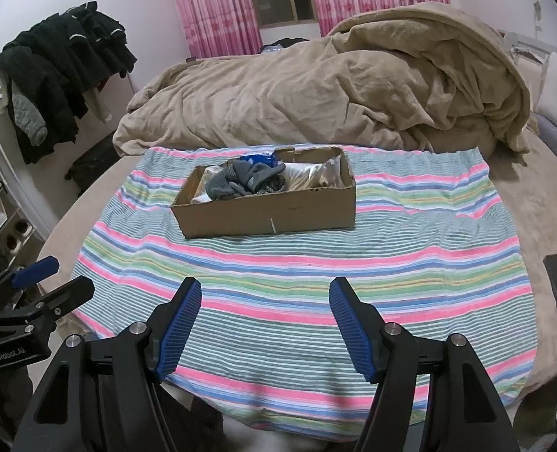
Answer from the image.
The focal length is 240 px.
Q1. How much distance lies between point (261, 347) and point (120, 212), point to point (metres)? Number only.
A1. 0.412

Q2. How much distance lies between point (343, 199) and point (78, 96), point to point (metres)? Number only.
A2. 1.799

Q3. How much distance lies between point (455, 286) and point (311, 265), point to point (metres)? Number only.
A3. 0.197

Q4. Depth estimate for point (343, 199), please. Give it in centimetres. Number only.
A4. 29.1

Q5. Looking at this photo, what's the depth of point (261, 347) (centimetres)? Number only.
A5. 22.9

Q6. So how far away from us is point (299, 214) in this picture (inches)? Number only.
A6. 12.2

